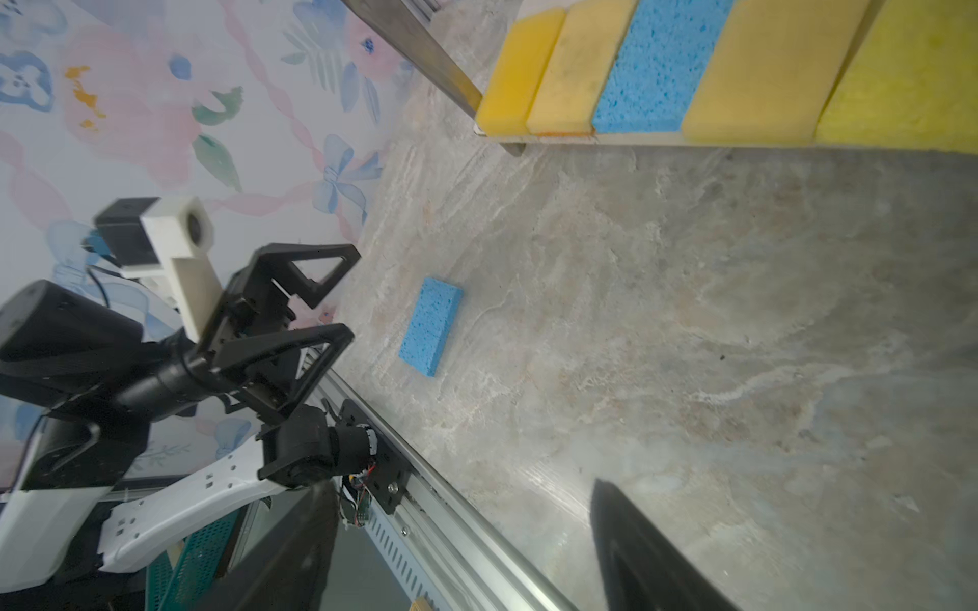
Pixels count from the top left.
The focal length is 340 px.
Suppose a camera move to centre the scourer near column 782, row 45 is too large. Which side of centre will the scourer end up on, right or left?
Left
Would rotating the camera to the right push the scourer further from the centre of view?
No
